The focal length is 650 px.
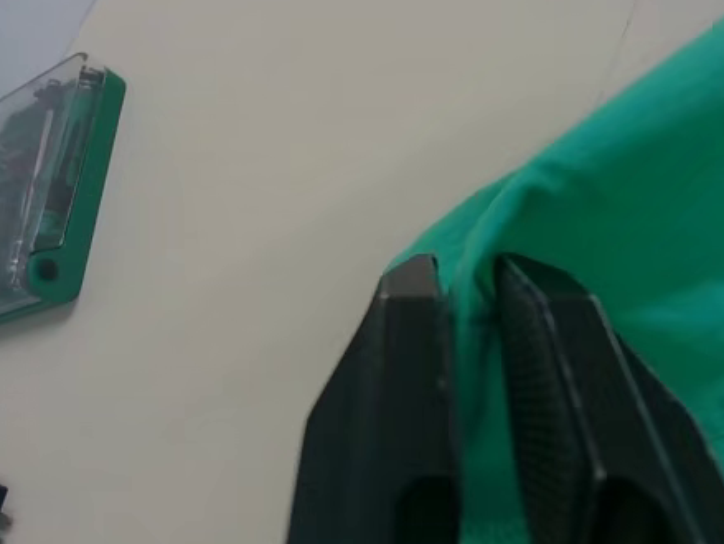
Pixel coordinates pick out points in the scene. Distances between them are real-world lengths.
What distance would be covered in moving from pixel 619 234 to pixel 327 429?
5.5cm

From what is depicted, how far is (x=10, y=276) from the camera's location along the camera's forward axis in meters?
0.352

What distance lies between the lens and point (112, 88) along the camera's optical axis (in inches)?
16.63

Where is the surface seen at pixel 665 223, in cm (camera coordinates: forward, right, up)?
(9.4, 4.6, 0.7)

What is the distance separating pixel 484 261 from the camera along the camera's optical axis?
8.7cm

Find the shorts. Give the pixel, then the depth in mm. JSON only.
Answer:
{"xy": [658, 239], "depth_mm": 95}

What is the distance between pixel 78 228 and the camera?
38.0 cm

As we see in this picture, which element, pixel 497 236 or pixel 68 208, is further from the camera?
pixel 68 208

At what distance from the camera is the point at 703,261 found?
0.097 metres

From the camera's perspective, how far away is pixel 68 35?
0.528 m

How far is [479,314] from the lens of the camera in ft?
0.283

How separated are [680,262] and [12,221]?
378 mm

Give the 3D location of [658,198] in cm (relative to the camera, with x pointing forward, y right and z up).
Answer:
(9.3, 4.4, 1.1)

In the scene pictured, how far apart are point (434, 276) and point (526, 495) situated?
1.07 inches

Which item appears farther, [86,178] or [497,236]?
[86,178]

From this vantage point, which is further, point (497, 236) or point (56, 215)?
point (56, 215)

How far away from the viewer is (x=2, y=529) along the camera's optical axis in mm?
306
